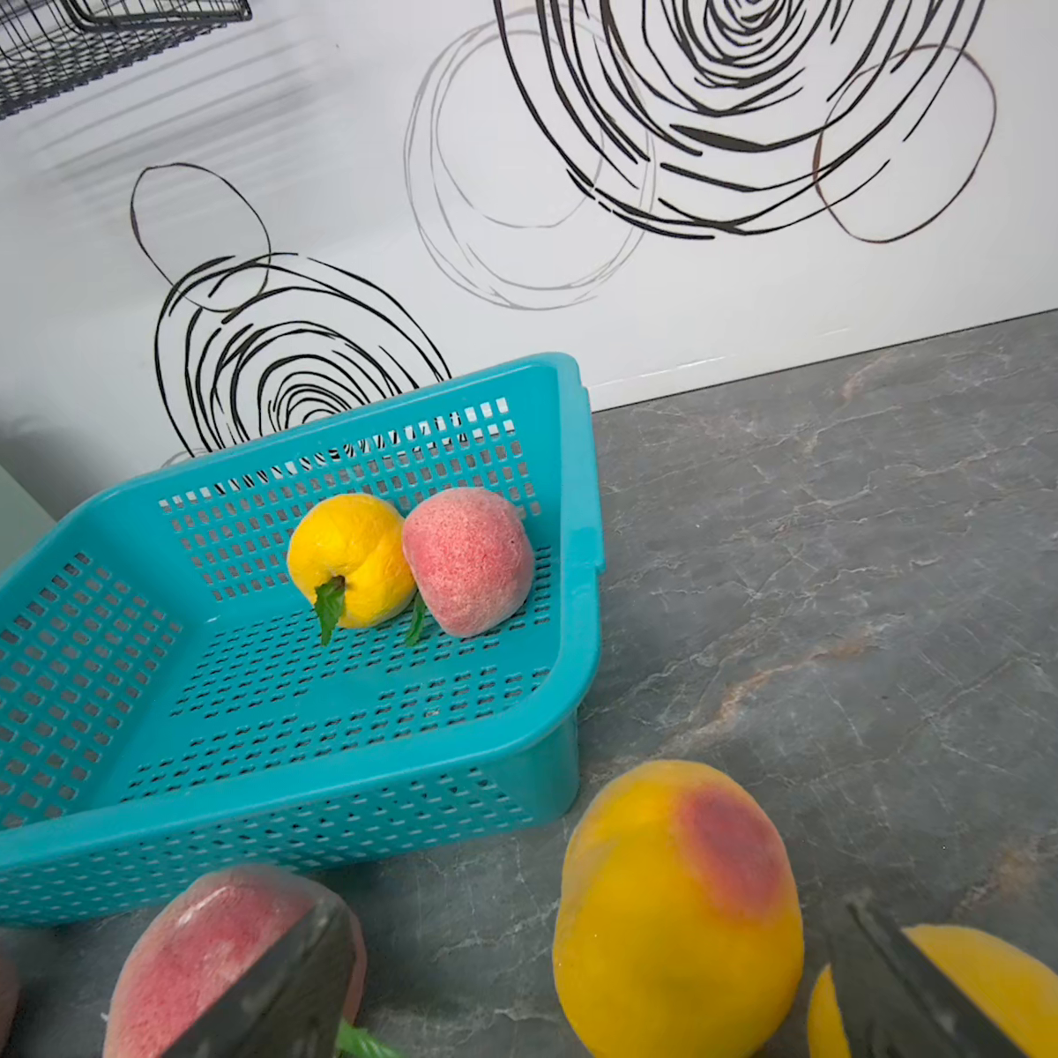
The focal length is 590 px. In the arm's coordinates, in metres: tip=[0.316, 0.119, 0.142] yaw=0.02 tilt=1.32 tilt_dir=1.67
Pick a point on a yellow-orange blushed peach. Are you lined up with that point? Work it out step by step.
Yellow-orange blushed peach: pixel (681, 908)
Spot straight below the gripper: (700, 998)
Offset right in the image ~ -0.001 m
Offset up in the image ~ 0.016 m
Image right, in the arm's axes = (cos(yaw), sin(yaw)) = (cos(0.02), sin(0.02)) = (1.000, 0.020)
Image up, in the arm's axes = (-sin(yaw), cos(yaw)) = (-0.020, 1.000)
Move = offset right * image right + offset up * image up = -0.001 * (1.000, 0.020) + 0.016 * (-0.020, 1.000) = (-0.001, 0.016) m
Target = tip + move = (0.316, 0.119) + (-0.001, 0.016) = (0.315, 0.135) m
Length of the move = sqrt((-0.001)**2 + 0.016**2) = 0.016 m
Lined up (within 0.02 m)? 0.016 < 0.02, so yes
